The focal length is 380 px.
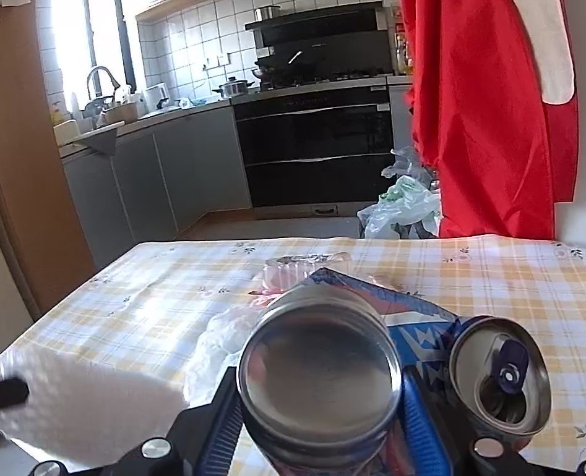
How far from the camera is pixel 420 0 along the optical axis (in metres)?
0.525

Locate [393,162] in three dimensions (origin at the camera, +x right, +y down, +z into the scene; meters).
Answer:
(0.538, -0.422, 2.007)

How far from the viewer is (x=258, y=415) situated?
98 mm

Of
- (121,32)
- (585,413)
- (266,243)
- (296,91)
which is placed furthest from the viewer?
(121,32)

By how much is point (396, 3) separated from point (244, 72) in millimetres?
1174

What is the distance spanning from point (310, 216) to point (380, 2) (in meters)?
1.445

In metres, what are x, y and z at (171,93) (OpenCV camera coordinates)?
(-0.991, -1.184, 2.832)

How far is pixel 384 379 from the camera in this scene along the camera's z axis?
0.345 feet

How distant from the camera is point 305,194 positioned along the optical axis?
2.263 m

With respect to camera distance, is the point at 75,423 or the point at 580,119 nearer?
the point at 75,423

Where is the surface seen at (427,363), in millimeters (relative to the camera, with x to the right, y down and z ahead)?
(48, 44, 125)

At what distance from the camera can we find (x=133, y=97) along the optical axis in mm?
2536

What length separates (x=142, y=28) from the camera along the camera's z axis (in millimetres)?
2526

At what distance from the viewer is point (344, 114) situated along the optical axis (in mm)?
1984

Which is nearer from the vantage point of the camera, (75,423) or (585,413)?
(75,423)

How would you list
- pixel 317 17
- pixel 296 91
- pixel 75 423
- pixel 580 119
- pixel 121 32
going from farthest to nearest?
1. pixel 121 32
2. pixel 317 17
3. pixel 296 91
4. pixel 580 119
5. pixel 75 423

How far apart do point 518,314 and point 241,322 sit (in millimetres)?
357

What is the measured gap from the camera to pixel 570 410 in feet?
0.904

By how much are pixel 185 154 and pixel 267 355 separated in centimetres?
229.0

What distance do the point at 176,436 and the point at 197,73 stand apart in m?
3.035

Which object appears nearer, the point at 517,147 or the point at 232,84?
the point at 517,147

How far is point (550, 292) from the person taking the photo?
0.462 metres

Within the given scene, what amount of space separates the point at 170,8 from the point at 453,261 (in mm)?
2823
